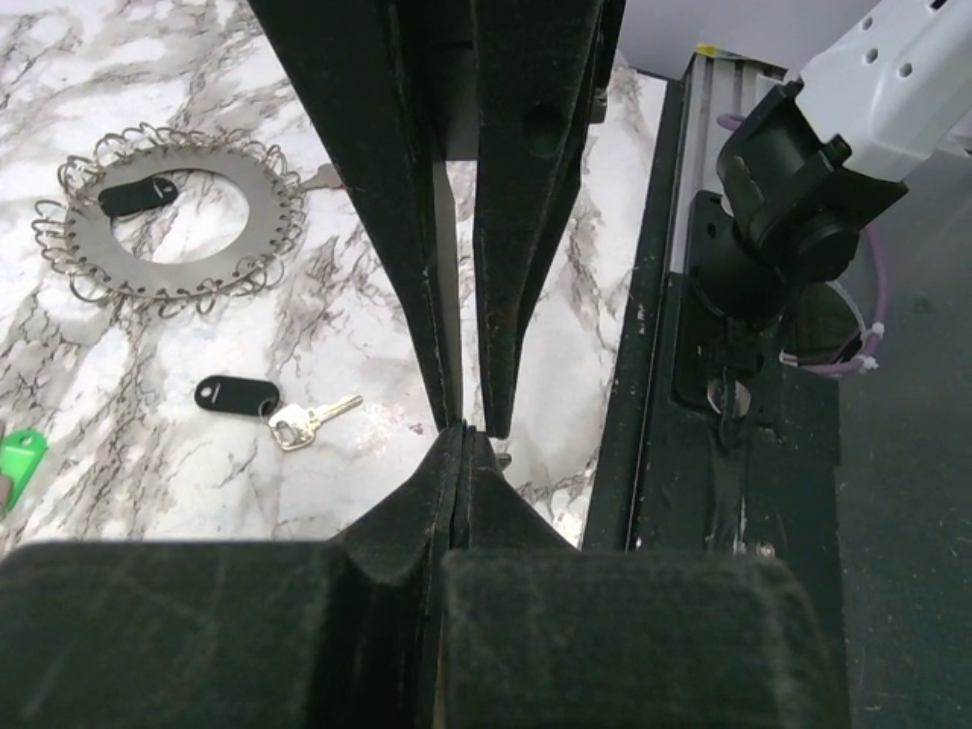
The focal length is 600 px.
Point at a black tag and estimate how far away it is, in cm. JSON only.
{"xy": [149, 193], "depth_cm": 40.0}
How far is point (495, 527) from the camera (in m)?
0.086
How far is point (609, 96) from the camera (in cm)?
53.4
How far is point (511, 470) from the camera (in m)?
0.345
